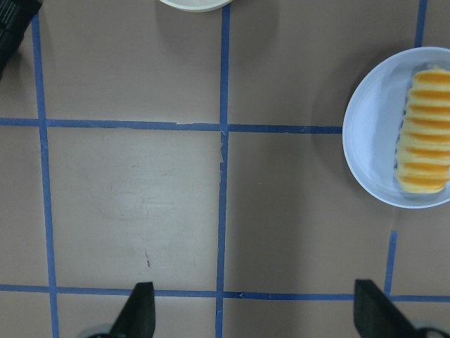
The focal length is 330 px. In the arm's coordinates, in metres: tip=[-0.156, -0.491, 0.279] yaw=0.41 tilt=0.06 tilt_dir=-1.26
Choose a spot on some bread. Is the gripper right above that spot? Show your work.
Bread: pixel (422, 155)
Where the gripper would land: (237, 177)
Gap right in the picture ≈ 0.223 m
Gap up in the picture ≈ 0.034 m
Picture right, in the arm's axes = (cos(yaw), sin(yaw)) = (cos(0.41), sin(0.41)) = (0.917, 0.399)
Picture up, in the arm's axes = (-sin(yaw), cos(yaw)) = (-0.399, 0.917)
Move = gap right * picture right + gap up * picture up = 0.223 * (0.917, 0.399) + 0.034 * (-0.399, 0.917) = (0.191, 0.120) m
Goal = tip + move = (-0.156, -0.491) + (0.191, 0.120) = (0.035, -0.371) m
Length of the move = sqrt(0.191^2 + 0.120^2) = 0.226 m
Lined up (within 0.02 m)? 0.226 >= 0.02, so no
